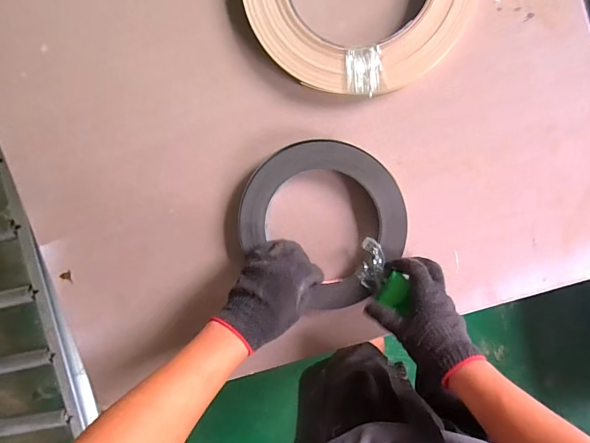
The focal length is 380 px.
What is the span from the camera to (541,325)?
1196 mm

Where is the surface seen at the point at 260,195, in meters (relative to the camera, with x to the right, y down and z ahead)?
(-0.050, -0.039, 0.570)

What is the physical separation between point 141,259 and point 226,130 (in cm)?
25.4

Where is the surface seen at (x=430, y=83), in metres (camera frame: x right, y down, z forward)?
(0.187, -0.189, 0.512)

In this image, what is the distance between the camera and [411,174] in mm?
537

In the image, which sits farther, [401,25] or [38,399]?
[38,399]

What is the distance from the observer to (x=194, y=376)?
0.41m

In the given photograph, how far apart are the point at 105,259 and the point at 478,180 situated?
0.59 meters

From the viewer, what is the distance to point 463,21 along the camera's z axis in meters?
0.49

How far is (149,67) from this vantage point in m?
0.63

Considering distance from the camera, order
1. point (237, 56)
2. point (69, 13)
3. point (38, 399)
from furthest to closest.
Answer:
1. point (38, 399)
2. point (69, 13)
3. point (237, 56)

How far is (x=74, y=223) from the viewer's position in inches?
25.95

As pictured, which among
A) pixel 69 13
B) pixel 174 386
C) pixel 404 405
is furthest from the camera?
pixel 69 13

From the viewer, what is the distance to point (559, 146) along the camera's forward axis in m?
0.49

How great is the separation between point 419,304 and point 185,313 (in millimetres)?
371

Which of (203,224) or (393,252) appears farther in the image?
(203,224)

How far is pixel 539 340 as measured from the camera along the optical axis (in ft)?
3.94

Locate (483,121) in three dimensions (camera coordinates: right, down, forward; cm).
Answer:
(26.1, -13.8, 50.9)

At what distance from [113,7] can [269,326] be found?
1.809ft

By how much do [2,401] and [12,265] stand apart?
514mm

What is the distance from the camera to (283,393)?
147.3 cm

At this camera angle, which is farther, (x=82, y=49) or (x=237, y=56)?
(x=82, y=49)

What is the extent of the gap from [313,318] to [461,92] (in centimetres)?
39.3
